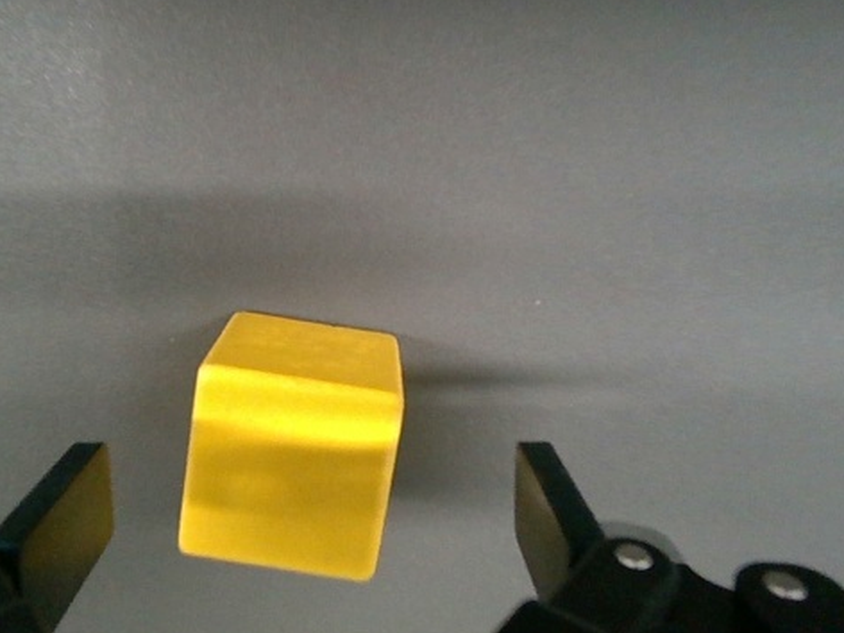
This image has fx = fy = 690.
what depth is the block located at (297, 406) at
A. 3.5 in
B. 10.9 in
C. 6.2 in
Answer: C. 6.2 in
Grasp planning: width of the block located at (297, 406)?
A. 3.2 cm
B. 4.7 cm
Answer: B. 4.7 cm
